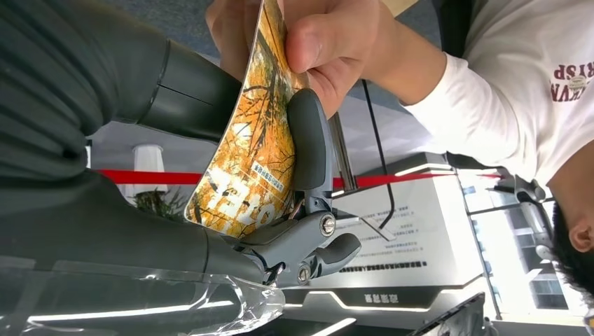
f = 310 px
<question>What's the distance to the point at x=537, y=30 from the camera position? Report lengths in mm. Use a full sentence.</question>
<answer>Relative to the camera, the point at x=537, y=30 sits at a depth of 575 mm.</answer>
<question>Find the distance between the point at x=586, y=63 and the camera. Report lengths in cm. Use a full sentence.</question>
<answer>In camera coordinates, the point at x=586, y=63 has a depth of 55.3 cm.</answer>
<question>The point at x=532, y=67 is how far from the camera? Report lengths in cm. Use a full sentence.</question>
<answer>In camera coordinates, the point at x=532, y=67 has a depth of 58.1 cm.</answer>
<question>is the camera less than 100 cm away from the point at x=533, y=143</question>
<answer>yes</answer>
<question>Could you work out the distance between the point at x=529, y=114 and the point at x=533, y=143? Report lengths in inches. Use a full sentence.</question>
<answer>The straight-line distance between the point at x=529, y=114 and the point at x=533, y=143 is 2.3 in.</answer>
